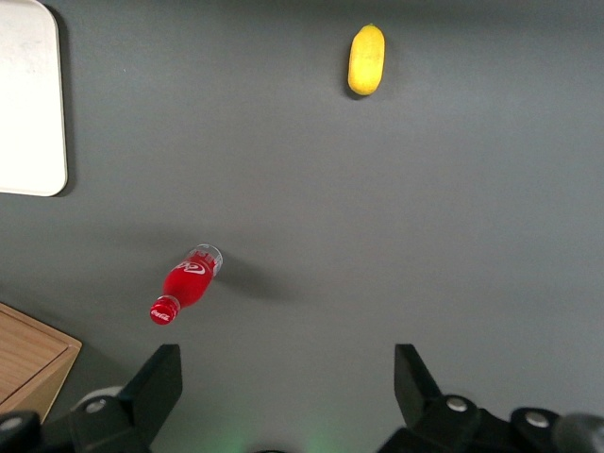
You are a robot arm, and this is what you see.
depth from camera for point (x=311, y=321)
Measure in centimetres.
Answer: About 62.0 cm
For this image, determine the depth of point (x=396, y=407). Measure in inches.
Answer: About 26.2 in
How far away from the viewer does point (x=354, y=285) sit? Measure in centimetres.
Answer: About 60.6 cm
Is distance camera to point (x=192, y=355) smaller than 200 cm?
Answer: Yep
